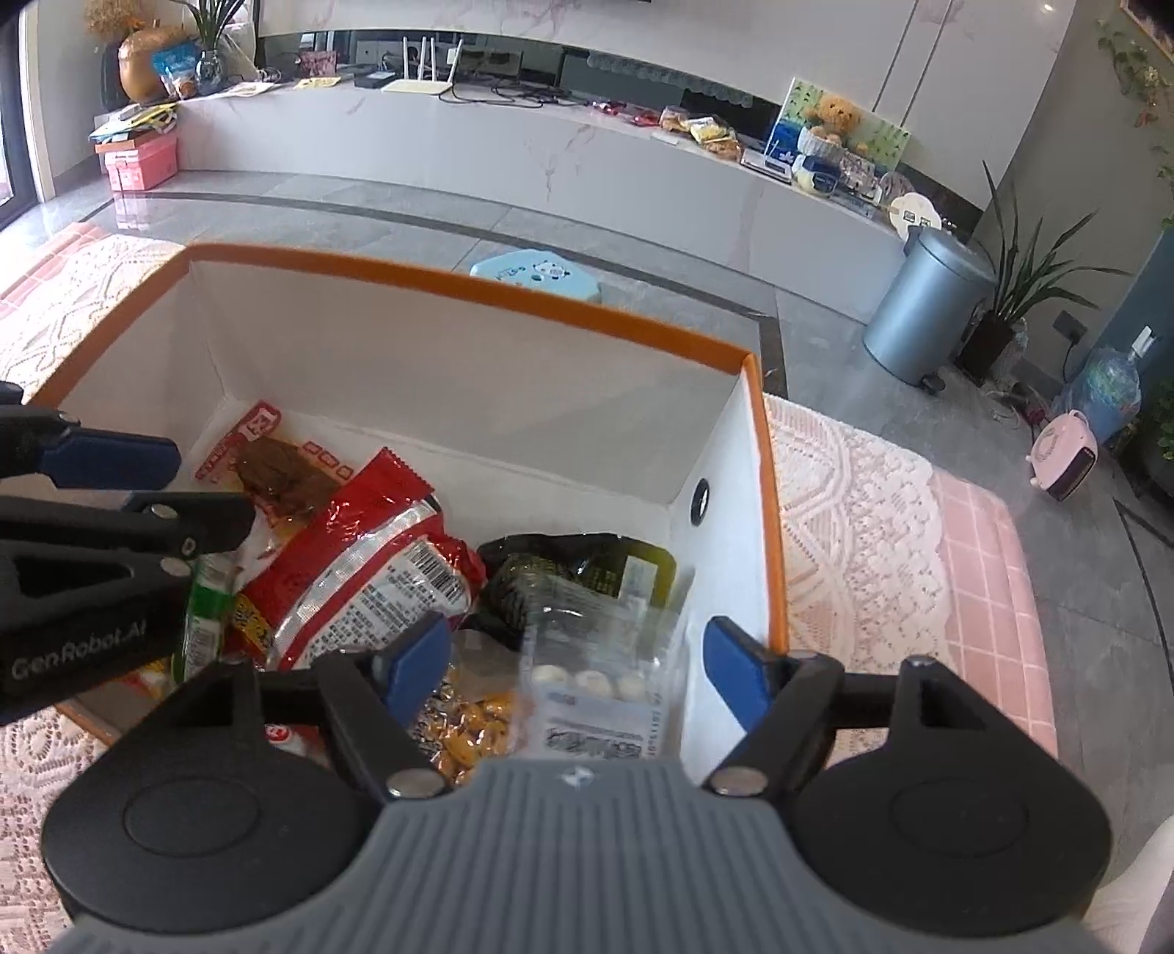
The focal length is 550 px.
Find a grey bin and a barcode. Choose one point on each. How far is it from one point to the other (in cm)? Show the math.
Grey bin: at (915, 329), depth ≈ 119.4 cm
Barcode: at (425, 561), depth ≈ 21.8 cm
Offset in the image plane ≈ 104.0 cm
Depth offset = 119.4 - 21.8 = 97.6 cm
Total distance = sqrt(offset in the image plane^2 + depth offset^2) = sqrt(104.0^2 + 97.6^2) = 142.6 cm
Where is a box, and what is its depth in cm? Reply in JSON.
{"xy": [544, 412], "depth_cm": 26.5}
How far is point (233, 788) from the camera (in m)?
0.048
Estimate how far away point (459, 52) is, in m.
1.224
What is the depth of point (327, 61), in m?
1.274
